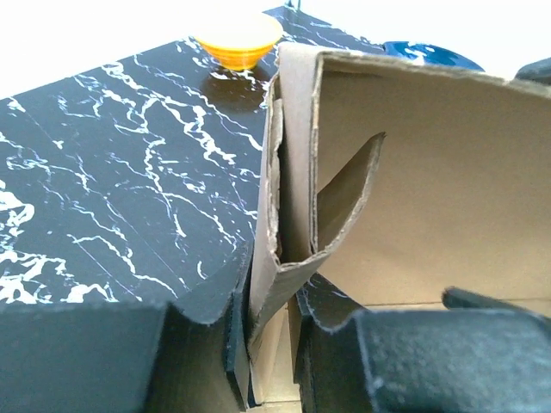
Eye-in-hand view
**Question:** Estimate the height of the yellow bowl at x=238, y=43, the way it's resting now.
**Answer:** 48 mm.

